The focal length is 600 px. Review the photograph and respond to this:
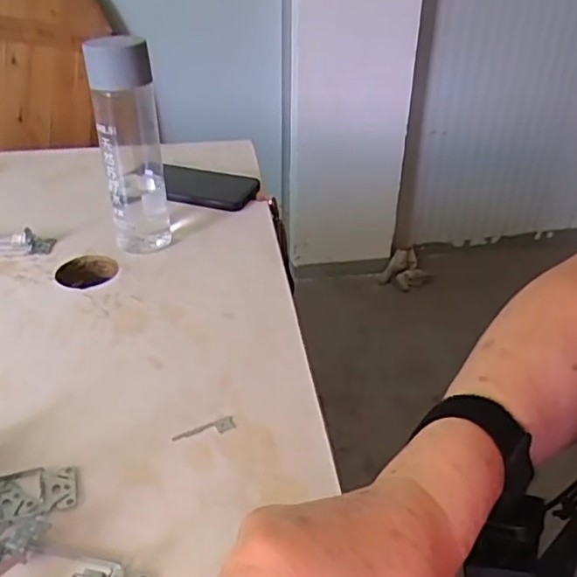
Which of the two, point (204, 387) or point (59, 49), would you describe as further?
point (59, 49)

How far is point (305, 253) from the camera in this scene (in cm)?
173.2

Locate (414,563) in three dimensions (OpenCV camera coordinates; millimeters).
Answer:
(52, 113, 245)

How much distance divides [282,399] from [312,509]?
0.558 feet

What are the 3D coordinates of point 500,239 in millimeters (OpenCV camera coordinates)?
(661, -154, 1855)

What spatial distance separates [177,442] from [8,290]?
0.837 feet

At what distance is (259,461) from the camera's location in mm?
391

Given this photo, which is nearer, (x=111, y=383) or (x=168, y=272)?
(x=111, y=383)

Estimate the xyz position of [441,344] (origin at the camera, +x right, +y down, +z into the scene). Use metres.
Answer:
(0.399, 0.147, 1.557)

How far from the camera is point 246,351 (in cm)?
48.0

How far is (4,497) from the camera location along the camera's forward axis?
365 millimetres

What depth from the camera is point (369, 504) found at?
0.265 m

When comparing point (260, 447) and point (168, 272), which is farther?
point (168, 272)

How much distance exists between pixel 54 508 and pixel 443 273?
155.0 cm

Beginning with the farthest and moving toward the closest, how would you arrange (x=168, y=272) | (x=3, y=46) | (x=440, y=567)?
(x=3, y=46)
(x=168, y=272)
(x=440, y=567)

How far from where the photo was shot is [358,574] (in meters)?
0.236

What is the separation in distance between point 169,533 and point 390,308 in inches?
54.15

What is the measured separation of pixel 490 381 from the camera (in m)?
0.323

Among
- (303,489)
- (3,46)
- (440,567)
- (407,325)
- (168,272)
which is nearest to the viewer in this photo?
(440,567)

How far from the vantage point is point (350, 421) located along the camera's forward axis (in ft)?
4.527

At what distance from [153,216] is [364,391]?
91.9cm

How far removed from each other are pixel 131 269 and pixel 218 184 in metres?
0.218

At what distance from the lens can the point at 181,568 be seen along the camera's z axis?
13.05 inches
